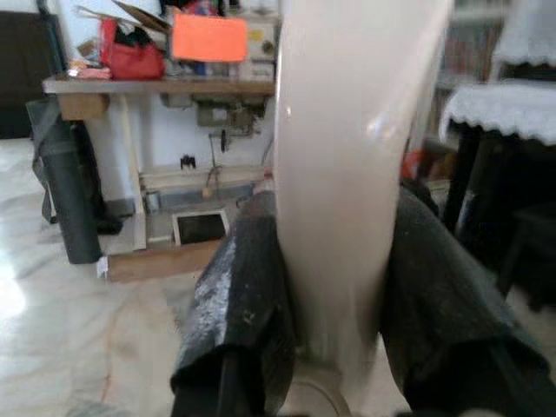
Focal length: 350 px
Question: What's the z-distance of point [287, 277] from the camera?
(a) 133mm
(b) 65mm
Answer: b

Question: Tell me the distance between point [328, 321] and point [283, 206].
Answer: 24mm

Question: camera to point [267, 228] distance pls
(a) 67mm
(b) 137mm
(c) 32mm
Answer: a

